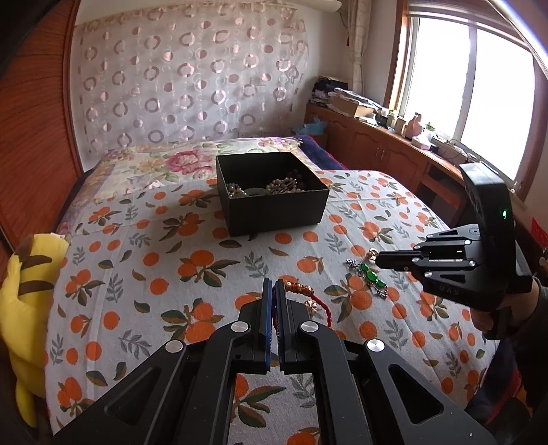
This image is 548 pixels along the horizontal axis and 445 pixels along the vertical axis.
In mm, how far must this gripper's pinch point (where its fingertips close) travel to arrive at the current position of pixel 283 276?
92

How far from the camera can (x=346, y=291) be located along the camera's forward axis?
21.3 cm

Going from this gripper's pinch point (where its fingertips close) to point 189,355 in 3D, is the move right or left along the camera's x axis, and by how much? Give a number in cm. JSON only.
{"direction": "left", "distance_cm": 3.2}

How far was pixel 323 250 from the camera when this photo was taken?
256 mm

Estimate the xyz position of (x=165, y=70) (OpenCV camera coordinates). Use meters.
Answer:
(-0.964, -1.452, 1.269)

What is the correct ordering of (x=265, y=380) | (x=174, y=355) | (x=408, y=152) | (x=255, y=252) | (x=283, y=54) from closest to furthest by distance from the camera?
(x=174, y=355) < (x=265, y=380) < (x=255, y=252) < (x=408, y=152) < (x=283, y=54)

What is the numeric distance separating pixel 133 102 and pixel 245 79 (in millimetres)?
1100

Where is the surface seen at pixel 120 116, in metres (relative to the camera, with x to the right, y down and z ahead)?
(-1.434, -1.090, 1.344)

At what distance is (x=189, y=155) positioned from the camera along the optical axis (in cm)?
108.3

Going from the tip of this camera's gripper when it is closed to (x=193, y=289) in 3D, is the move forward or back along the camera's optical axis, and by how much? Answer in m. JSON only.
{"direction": "forward", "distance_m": 0.065}

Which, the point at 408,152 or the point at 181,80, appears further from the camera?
the point at 181,80

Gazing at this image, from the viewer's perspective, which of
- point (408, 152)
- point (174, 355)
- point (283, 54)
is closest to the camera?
point (174, 355)

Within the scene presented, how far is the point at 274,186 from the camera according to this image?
1.048ft

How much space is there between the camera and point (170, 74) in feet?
4.31

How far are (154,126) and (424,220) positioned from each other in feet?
7.02

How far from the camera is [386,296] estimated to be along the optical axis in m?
0.21

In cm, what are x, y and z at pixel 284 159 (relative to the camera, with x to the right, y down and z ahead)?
(1.8, -12.3, 33.8)

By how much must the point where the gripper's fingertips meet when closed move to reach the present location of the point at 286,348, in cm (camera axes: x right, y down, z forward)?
(0.5, 0.9, -5.9)

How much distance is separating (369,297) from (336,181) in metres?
0.26

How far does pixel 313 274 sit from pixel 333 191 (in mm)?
196

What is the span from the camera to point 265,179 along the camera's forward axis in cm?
34.8

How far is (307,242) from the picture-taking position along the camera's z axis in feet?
0.86

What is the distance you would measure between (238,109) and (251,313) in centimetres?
217.3

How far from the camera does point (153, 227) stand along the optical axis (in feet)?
0.83

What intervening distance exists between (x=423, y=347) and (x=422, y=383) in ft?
0.59

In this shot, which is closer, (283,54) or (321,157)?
(321,157)
